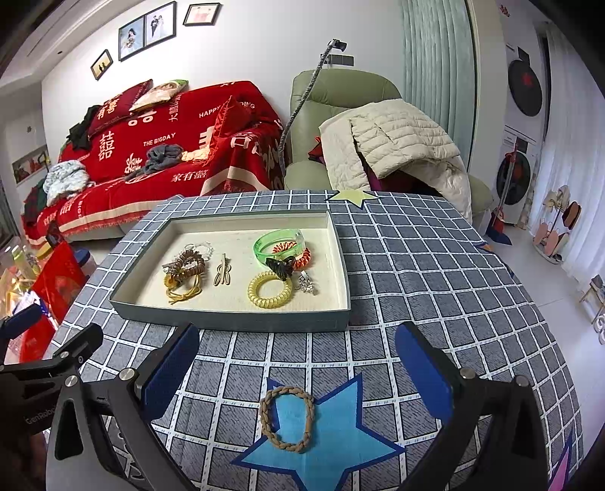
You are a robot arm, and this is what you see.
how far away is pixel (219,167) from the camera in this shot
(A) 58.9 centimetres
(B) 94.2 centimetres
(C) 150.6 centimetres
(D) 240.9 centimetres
B

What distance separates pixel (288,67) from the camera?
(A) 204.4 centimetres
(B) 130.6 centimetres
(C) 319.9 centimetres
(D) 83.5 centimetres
B

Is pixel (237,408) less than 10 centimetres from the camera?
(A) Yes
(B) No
B

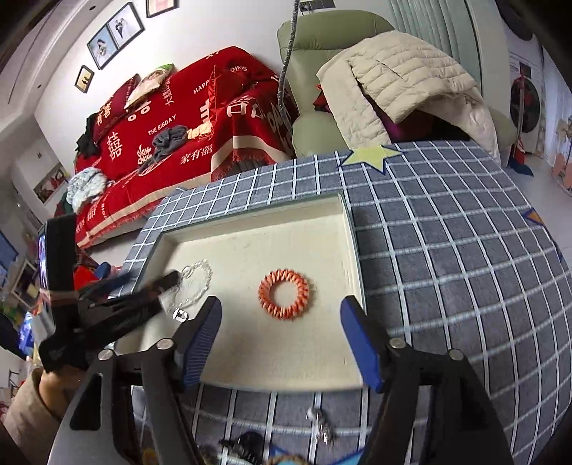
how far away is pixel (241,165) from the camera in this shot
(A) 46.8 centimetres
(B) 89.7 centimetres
B

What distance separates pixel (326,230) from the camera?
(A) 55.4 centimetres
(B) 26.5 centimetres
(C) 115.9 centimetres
B

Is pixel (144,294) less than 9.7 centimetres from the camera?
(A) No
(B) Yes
A

